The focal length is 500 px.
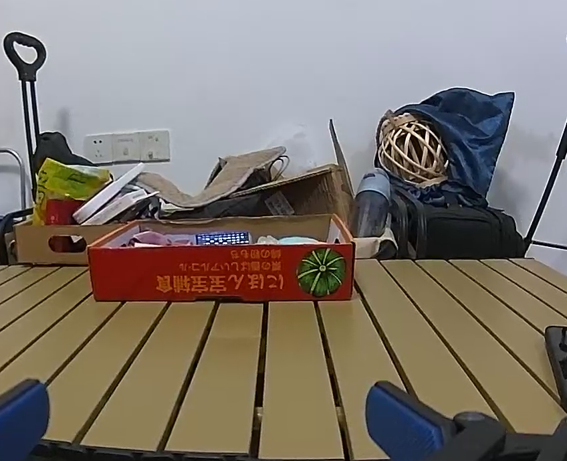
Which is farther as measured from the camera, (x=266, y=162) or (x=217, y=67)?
(x=217, y=67)

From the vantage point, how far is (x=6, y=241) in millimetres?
957

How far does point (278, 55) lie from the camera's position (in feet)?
4.375

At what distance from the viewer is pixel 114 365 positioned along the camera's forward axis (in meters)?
0.413

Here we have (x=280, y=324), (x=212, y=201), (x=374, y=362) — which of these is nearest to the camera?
(x=374, y=362)

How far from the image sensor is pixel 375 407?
0.415ft

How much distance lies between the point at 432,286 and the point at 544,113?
39.34 inches

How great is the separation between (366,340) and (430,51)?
109.9 cm

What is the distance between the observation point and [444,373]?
15.73 inches

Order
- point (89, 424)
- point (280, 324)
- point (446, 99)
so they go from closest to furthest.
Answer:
point (89, 424), point (280, 324), point (446, 99)

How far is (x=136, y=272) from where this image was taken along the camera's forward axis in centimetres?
59.0

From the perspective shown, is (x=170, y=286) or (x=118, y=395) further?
(x=170, y=286)

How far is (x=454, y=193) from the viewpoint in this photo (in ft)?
3.789

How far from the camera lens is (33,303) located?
23.41 inches

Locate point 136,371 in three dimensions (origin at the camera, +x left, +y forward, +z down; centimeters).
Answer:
(12.6, 40.6, 12.1)

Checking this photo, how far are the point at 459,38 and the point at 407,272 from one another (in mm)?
913

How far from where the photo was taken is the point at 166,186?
96.7 centimetres

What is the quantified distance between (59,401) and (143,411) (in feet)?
0.234

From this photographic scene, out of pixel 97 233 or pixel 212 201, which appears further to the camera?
pixel 212 201

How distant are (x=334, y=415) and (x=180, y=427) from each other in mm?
109

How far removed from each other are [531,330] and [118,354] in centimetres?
42.5

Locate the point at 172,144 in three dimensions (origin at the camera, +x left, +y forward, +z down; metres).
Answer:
(0.309, 1.379, -0.246)

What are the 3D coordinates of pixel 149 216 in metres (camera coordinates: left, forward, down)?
(0.240, 0.877, -0.027)
